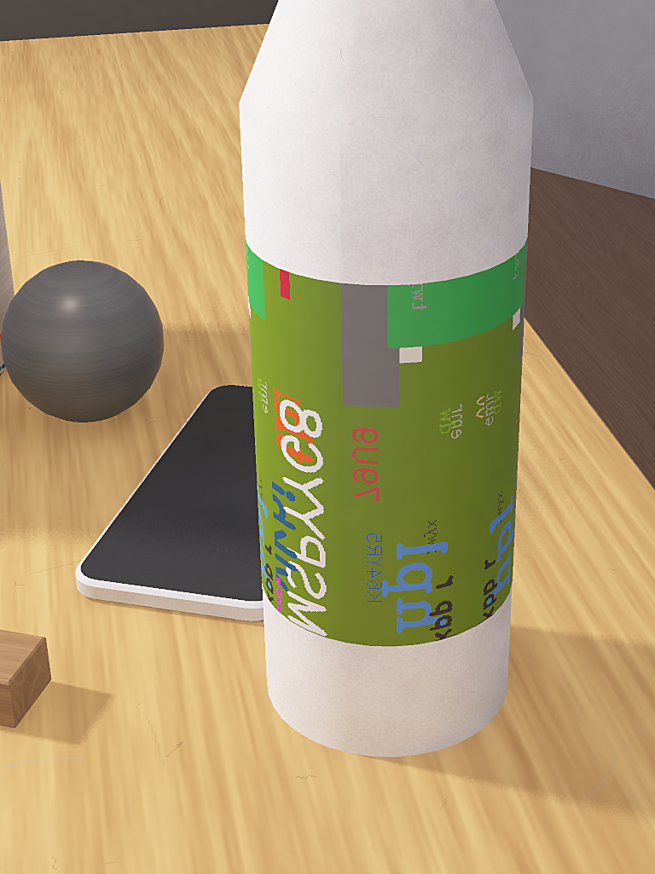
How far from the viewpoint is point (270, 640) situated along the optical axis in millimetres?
462

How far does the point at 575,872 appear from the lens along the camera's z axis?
1.345ft

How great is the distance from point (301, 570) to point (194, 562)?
107mm

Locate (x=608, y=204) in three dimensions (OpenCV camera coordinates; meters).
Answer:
(0.529, -0.438, 2.891)

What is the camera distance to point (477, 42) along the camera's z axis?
370 mm

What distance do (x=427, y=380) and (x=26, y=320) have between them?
259 mm

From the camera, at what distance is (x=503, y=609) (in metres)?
0.453

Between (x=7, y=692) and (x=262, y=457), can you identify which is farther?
(x=7, y=692)

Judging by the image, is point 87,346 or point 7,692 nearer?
point 7,692

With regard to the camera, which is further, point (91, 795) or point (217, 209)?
point (217, 209)

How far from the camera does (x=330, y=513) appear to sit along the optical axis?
0.417m

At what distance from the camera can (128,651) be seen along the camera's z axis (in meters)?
0.501

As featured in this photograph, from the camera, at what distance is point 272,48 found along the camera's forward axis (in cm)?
38.0

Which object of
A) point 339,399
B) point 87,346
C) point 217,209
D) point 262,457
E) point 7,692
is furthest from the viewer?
point 217,209

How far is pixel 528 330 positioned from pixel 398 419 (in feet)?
1.078

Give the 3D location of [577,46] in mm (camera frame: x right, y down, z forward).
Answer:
(474, -740, 2909)

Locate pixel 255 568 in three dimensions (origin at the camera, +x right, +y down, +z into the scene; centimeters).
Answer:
(-2.5, 4.5, 52.8)

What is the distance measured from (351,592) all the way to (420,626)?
0.022m

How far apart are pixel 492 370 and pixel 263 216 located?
0.073m

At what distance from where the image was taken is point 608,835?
0.422 m

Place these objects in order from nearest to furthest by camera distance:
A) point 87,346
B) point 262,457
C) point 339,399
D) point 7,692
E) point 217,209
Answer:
point 339,399
point 262,457
point 7,692
point 87,346
point 217,209

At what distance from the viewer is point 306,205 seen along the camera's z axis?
37.8 cm

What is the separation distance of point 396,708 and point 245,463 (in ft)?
0.563
